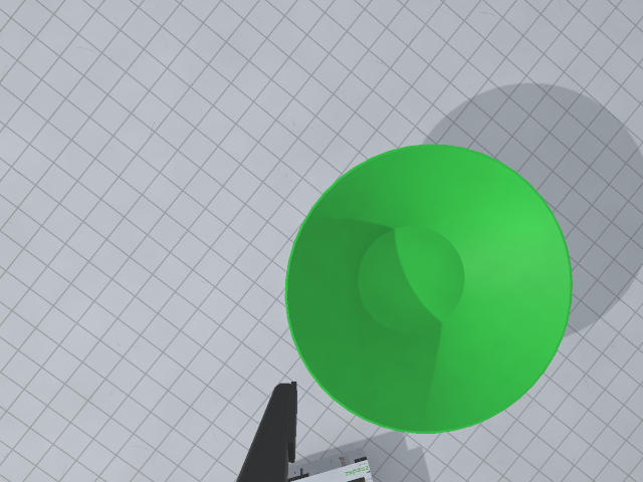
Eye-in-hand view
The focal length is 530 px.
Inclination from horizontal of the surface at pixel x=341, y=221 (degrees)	46°
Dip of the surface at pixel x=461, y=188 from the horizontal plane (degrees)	46°
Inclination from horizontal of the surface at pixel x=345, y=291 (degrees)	44°
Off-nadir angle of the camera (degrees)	6°
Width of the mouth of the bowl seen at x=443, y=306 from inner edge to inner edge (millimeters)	187 millimeters
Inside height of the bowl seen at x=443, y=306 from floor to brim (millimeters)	54 millimeters
